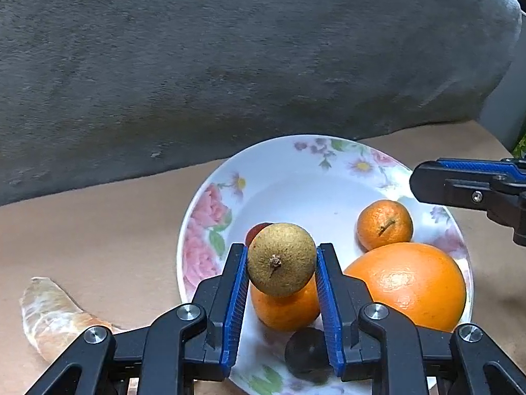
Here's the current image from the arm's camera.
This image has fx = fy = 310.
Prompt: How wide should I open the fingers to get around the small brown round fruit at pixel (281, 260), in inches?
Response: roughly 1 in

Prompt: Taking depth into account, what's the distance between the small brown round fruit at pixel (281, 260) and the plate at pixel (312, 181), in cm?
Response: roughly 11 cm

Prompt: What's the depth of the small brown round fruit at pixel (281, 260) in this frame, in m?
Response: roughly 0.10 m

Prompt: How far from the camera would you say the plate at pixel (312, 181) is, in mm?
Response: roughly 211 mm

